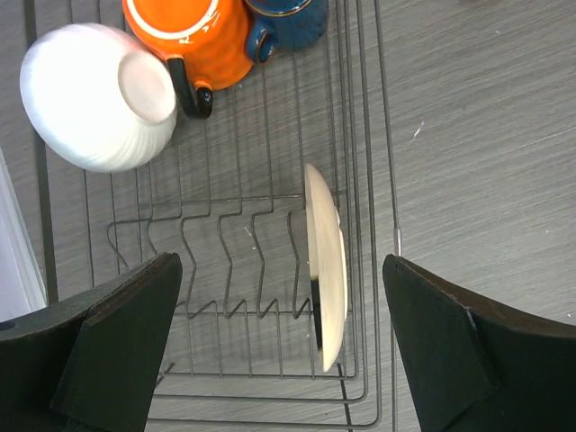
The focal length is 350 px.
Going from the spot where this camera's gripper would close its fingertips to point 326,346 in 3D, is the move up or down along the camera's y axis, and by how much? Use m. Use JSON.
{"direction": "down", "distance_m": 0.058}

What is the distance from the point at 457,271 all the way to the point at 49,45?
37.1cm

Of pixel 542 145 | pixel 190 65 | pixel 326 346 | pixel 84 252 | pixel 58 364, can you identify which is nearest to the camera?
pixel 58 364

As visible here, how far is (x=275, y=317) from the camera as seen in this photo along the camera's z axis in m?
0.355

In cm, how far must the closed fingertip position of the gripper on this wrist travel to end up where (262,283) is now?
21.3

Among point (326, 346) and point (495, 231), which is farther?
point (495, 231)

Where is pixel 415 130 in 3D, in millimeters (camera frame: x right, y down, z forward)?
(118, -81, 329)

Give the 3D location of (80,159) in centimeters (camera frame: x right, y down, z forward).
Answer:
(-15.9, -4.4, 26.7)

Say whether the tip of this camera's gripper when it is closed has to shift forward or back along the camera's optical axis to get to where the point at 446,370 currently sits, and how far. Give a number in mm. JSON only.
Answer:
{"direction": "back", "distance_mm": 57}

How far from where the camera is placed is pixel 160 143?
29.9cm

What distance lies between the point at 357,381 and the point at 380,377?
2.2cm

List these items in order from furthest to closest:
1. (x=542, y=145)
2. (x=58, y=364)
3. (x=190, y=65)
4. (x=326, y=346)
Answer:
(x=542, y=145) > (x=190, y=65) > (x=326, y=346) > (x=58, y=364)

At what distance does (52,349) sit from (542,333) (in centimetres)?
9.3

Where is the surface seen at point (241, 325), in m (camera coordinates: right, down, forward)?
(-0.048, 0.110, 0.360)

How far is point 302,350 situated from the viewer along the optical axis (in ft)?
1.155

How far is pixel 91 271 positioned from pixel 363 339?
0.294 meters

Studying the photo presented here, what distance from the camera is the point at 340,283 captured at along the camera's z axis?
21.5 cm

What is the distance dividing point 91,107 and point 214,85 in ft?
0.363

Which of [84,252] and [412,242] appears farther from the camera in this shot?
[84,252]

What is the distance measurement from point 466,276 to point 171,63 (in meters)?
0.312

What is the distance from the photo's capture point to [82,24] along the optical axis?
0.818 ft

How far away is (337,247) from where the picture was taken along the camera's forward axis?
0.218 metres

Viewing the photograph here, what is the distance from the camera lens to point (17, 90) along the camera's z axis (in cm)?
38.6

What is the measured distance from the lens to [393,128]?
0.332m

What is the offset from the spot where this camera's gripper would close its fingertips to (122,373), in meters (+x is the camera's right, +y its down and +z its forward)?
(-0.043, 0.025, -0.052)

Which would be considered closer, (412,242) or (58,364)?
(58,364)

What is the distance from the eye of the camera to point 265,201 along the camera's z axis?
0.352 m
